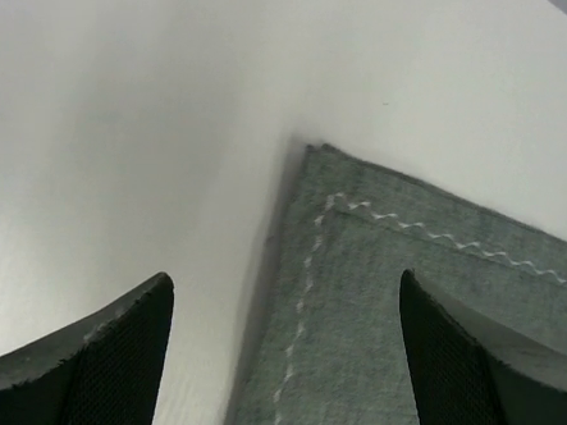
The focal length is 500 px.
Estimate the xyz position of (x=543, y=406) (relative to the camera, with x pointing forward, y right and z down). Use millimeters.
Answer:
(64, 34, 25)

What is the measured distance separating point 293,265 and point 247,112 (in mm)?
77

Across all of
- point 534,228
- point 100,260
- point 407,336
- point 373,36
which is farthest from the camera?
point 534,228

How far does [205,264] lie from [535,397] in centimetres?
17.9

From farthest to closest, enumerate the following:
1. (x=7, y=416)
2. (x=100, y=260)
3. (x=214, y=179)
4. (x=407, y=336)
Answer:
(x=214, y=179)
(x=100, y=260)
(x=407, y=336)
(x=7, y=416)

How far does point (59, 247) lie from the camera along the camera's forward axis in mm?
205

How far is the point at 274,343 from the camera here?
0.799 ft

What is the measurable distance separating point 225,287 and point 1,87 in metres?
0.125

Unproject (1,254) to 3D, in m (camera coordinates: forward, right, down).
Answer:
(0.196, -0.111, 0.016)

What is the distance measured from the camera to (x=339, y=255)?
0.849ft

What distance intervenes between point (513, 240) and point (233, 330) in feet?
0.620

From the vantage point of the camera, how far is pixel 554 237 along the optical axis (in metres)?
0.330

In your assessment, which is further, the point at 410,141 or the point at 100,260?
the point at 410,141

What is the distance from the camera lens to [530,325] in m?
0.321

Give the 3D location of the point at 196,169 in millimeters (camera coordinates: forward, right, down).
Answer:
(228, -39, -19)

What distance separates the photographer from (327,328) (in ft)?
0.842

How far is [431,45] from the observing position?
28.4 centimetres

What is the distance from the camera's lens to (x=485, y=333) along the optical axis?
0.098 m

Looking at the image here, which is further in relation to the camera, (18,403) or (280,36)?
(280,36)

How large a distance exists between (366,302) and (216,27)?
157mm

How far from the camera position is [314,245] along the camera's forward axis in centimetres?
25.2

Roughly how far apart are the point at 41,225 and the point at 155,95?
73mm

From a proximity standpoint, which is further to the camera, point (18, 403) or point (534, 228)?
point (534, 228)
